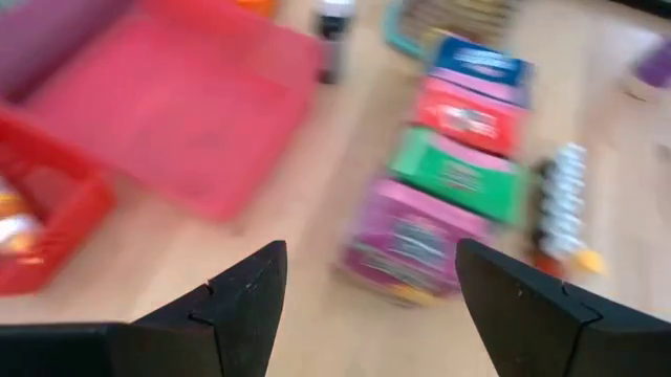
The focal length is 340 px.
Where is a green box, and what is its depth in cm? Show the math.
Location: (458, 172)
Edge pixels: (402, 148), (519, 199)
Apparent span = sqrt((519 - 402)^2 + (199 - 148)^2) = 128 px
Real span ≈ 7.5 cm
Distance = focal length * real span / apparent span = 340 * 7.5 / 128 = 19.9 cm
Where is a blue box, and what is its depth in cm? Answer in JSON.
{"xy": [480, 63], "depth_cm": 24.0}
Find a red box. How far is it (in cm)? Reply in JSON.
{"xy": [469, 115], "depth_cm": 21.6}
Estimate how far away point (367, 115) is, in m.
0.36
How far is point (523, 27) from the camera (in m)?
0.45
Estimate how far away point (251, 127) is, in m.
0.34
